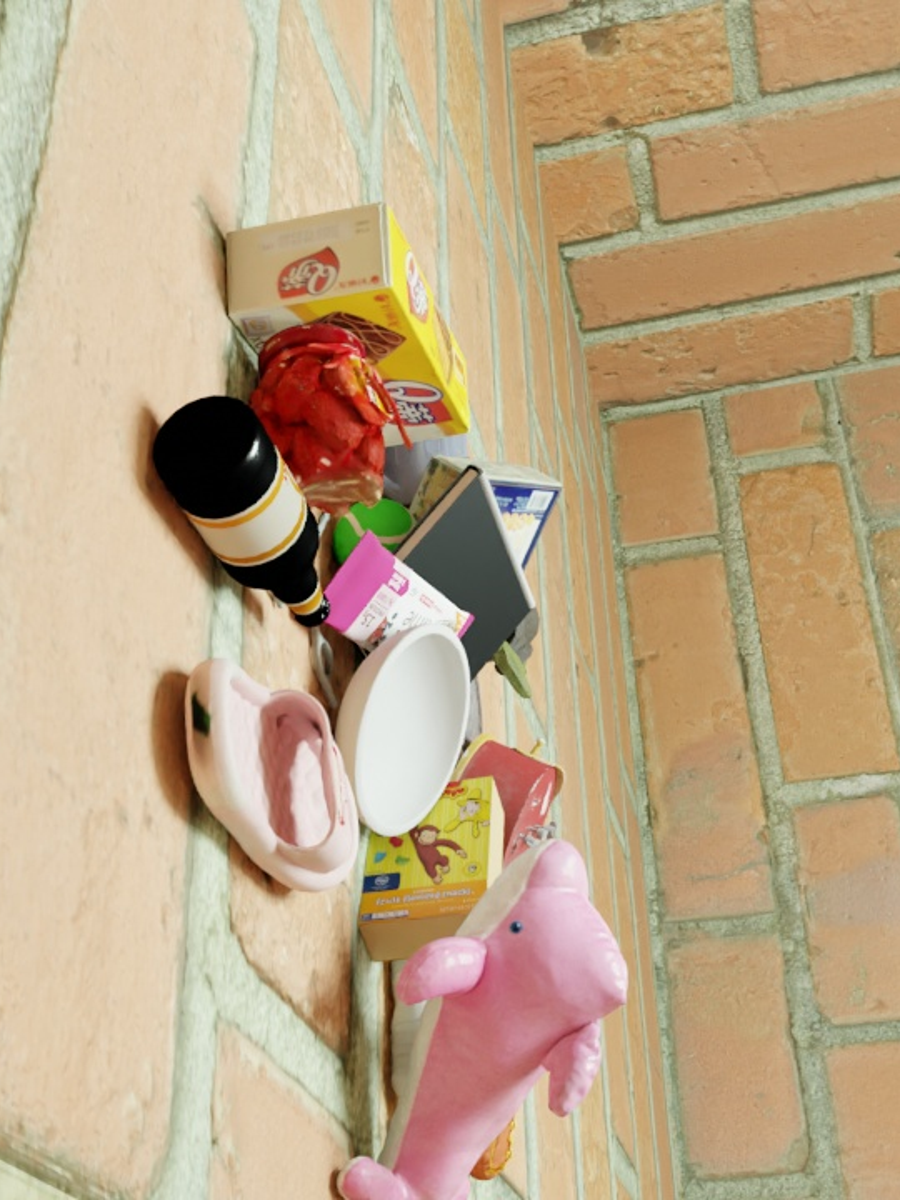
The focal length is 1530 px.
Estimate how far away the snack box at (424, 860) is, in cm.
107.8
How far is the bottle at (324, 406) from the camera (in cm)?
95.5
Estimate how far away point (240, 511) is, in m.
0.824
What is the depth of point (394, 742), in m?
1.036
